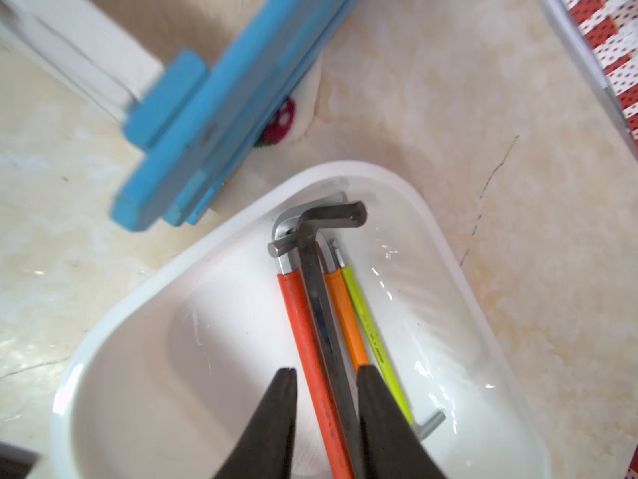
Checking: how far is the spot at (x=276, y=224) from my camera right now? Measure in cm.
approximately 15.6 cm
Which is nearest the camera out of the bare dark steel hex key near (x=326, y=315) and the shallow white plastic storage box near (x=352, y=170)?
the shallow white plastic storage box
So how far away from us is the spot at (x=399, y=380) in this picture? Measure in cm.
approximately 20.2 cm
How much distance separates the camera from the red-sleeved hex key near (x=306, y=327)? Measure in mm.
approximately 166 mm
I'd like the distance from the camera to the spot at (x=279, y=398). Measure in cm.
approximately 7.9 cm
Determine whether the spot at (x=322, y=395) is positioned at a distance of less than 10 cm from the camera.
no
